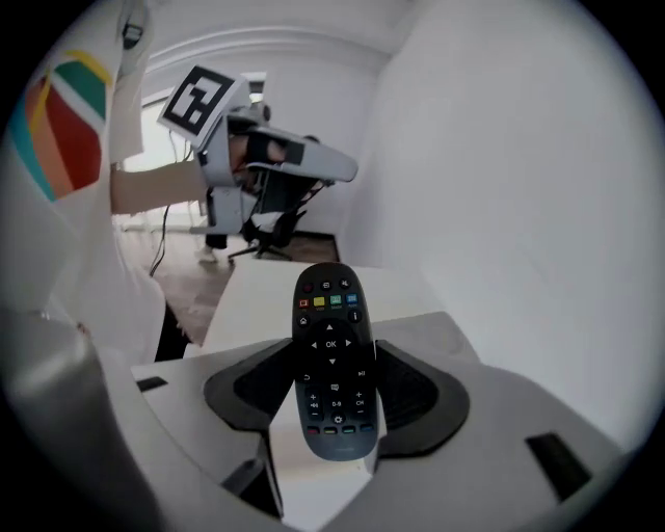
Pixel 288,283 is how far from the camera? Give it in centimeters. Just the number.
36.7
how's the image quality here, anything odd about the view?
a bit soft, with fisheye distortion and dark corners
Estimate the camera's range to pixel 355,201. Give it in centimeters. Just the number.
142.5
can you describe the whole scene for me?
a dark remote control is held between two black gripper fingers, above a pale surface. on the left someone in a white top with a colourful design has an arm out, with a grey device carrying a black and white square marker around their hand. behind them are white walls, a bright window, a wooden-looking floor and an office chair.
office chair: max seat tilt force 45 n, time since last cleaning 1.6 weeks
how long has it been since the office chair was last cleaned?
it was last cleaned 1.6 weeks ago.
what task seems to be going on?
gripping and moving a remote control
